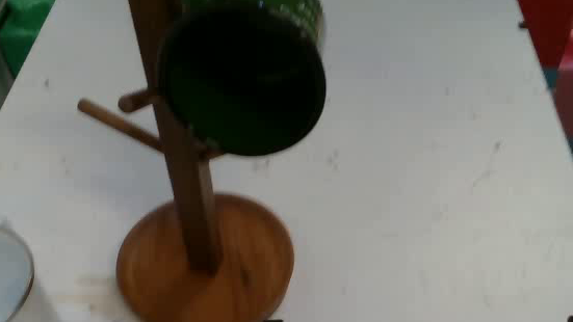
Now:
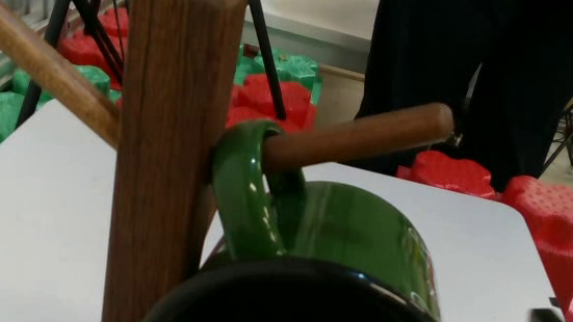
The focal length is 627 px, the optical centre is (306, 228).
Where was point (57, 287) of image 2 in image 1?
hidden
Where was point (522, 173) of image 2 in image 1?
out of view
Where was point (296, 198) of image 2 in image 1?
out of view
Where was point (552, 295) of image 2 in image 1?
[521, 19]
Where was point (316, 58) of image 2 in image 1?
out of view
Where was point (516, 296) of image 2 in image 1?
[488, 28]
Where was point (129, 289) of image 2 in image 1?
[148, 42]
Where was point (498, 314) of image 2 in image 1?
[471, 46]
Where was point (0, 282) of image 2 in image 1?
hidden
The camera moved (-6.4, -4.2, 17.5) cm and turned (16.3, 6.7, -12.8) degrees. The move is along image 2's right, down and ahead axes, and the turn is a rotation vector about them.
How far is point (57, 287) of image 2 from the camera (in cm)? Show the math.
Same point in image 1: hidden, so can't triangulate
Estimated depth ≈ 51.3 cm
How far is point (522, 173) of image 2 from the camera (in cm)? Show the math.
Same point in image 1: out of view, so can't triangulate
Estimated depth ≈ 104.5 cm
